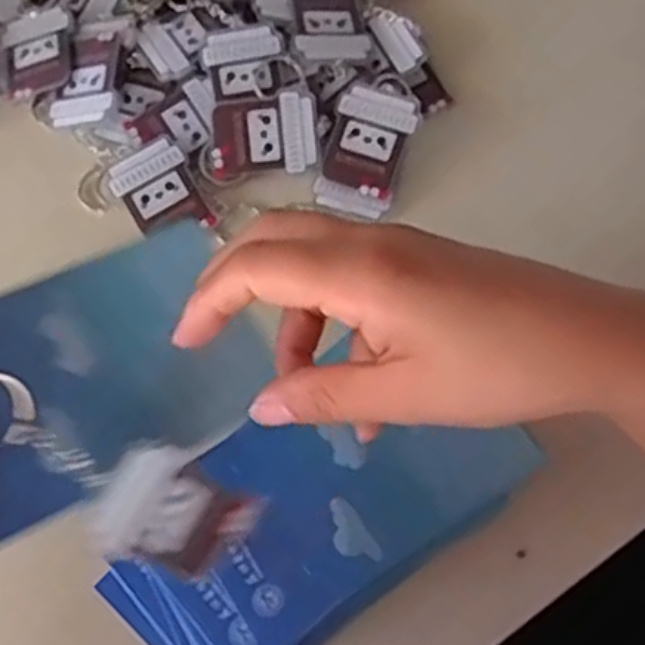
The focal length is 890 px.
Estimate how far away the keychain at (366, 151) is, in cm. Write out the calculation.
Edges: (385, 89), (344, 212)
True size ≈ 6.3 cm
Apparent size = √((385 − 344)² + (212 − 89)²) = 130 px
Depth = focal length × true size / apparent size = 890 × 6.3 / 130 = 43.1 cm
